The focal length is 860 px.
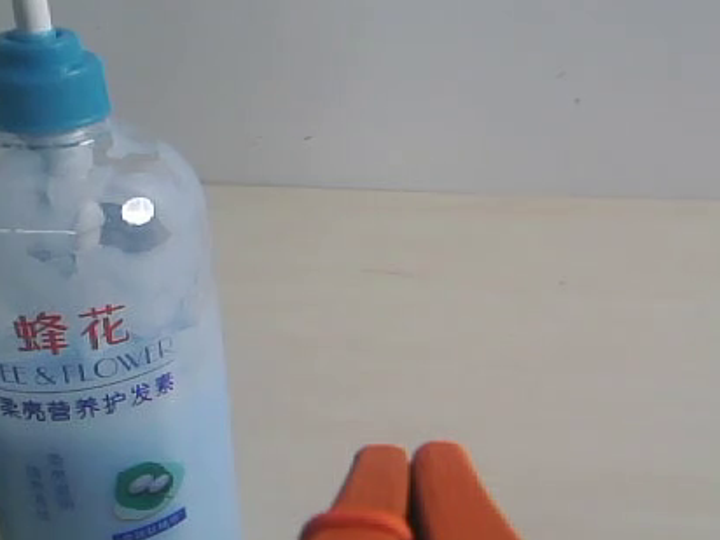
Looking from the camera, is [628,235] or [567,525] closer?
[567,525]

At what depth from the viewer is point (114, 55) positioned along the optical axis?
26.54 inches

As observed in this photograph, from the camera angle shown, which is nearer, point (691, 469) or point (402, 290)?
point (691, 469)

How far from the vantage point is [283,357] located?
502mm

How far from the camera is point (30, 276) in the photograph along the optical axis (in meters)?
0.253

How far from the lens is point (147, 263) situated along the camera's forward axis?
265mm

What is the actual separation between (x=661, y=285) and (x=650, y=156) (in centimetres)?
14.2

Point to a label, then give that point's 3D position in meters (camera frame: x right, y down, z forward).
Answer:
(79, 366), at (-0.085, 0.029, 0.266)

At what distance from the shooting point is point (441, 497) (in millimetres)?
98

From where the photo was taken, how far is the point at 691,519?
1.253 feet

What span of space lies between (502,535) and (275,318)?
0.452 m

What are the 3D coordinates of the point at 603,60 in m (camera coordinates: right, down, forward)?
(0.178, -0.154, 0.625)

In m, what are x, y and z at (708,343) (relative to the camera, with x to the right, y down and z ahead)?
(0.206, 0.043, 0.501)

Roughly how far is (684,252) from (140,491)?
1.438ft

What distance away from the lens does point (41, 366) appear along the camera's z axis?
26.4 centimetres

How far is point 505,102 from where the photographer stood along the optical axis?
2.141 ft

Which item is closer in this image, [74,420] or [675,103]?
[74,420]

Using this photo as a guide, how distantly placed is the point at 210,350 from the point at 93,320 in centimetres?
5.1
